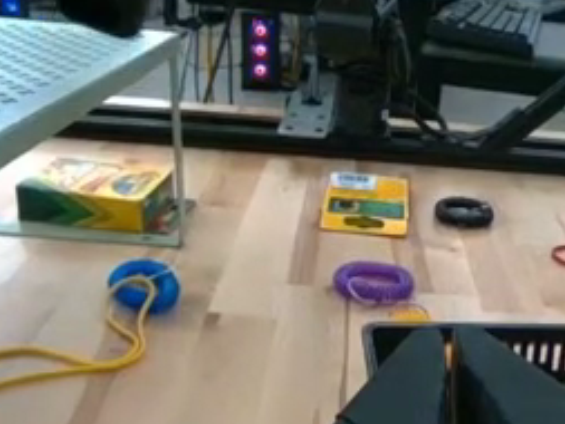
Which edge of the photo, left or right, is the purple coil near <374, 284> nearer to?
Right.

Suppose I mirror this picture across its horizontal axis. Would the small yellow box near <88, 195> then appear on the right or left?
Left.

